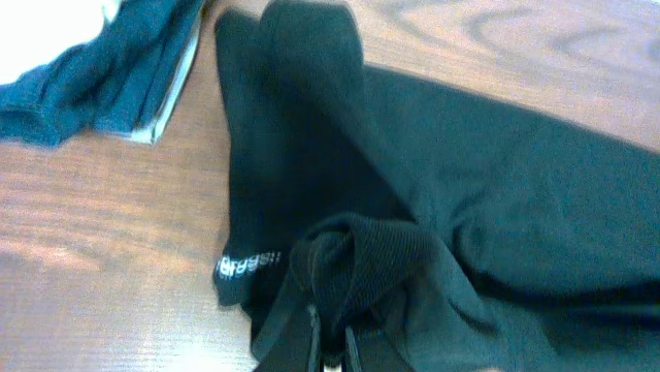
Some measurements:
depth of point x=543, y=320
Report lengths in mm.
It's 266 mm away.
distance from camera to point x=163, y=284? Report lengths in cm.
21.9 cm, roughly.
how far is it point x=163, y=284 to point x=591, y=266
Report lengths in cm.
Somewhere around 33.8 cm.
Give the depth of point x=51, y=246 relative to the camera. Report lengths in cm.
Its depth is about 21.2 cm.
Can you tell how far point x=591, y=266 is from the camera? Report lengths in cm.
28.2 cm or so.
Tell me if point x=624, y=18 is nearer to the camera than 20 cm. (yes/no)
No
